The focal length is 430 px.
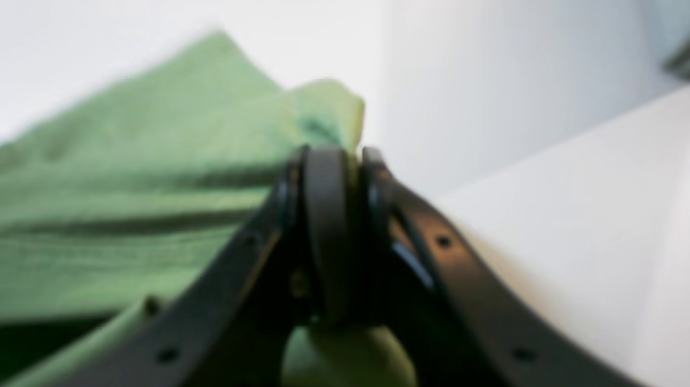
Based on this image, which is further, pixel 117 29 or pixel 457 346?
pixel 117 29

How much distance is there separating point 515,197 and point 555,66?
0.089m

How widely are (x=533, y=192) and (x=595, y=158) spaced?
0.130ft

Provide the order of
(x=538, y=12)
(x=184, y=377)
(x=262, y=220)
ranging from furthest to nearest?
(x=538, y=12)
(x=262, y=220)
(x=184, y=377)

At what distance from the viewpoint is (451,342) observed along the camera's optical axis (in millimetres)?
67

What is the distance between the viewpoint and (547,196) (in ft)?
0.684

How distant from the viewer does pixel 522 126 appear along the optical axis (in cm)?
22.6

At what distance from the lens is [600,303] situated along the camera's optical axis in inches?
7.31

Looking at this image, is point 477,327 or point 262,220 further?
point 262,220

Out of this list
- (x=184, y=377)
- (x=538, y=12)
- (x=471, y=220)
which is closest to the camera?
(x=184, y=377)

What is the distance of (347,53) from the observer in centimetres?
24.9

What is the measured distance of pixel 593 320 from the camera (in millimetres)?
183

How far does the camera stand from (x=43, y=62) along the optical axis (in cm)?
25.1

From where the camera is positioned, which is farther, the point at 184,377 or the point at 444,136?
the point at 444,136

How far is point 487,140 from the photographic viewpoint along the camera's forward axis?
0.731 ft

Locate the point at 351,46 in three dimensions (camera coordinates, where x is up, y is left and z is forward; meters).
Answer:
(0.086, -0.004, 0.252)

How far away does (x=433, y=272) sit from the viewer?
75mm

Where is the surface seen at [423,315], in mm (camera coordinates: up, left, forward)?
(-23, -15, 78)

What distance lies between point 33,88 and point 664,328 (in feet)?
1.123

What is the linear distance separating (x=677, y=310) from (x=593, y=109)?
0.109 meters

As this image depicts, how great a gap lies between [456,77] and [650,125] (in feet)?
0.345

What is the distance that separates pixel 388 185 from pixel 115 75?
21.3cm

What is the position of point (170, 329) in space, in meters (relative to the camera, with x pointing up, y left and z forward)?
(-0.020, 0.026, 0.063)
